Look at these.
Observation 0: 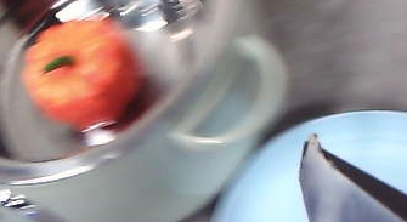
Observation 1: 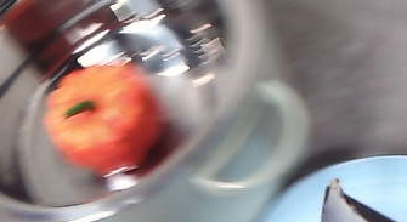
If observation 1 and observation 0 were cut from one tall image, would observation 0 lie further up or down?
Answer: down
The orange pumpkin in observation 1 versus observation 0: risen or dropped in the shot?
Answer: dropped
